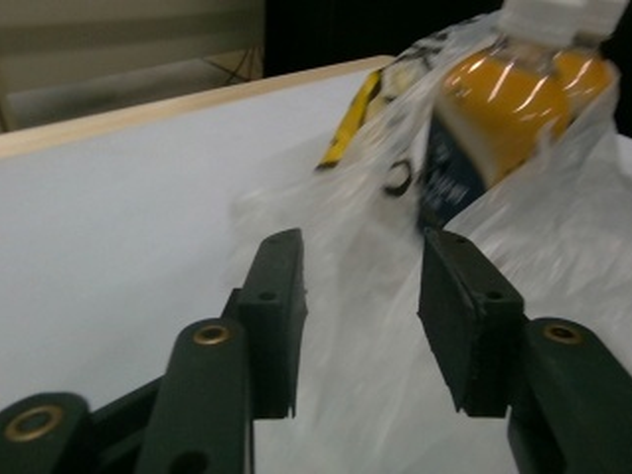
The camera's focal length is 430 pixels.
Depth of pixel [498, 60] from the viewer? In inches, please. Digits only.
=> 7.4
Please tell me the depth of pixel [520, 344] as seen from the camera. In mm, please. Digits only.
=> 71
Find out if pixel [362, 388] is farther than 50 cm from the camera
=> No
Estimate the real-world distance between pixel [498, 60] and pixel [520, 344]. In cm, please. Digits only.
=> 15.7
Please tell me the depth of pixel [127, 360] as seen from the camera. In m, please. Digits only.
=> 0.202
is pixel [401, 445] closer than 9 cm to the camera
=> No
